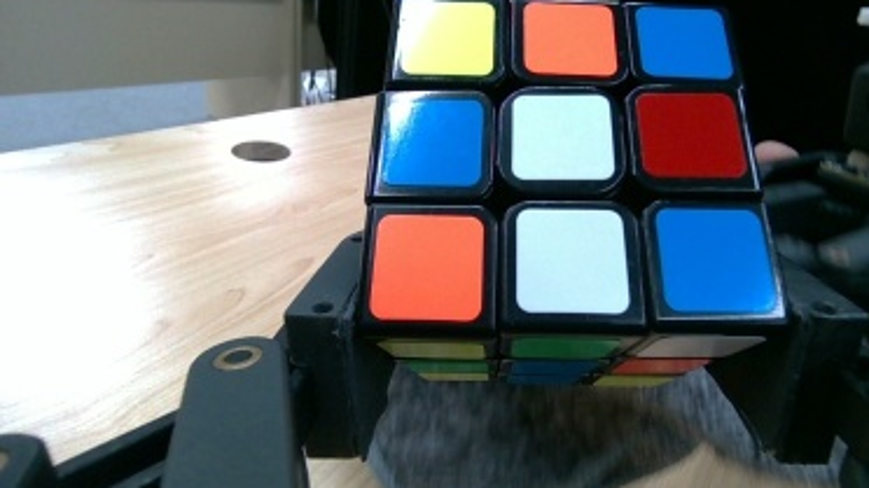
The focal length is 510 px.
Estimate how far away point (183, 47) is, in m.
1.45
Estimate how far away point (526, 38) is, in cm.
8.1
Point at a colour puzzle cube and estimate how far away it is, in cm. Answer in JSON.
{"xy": [568, 267], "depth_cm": 7.0}
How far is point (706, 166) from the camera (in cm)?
7.4
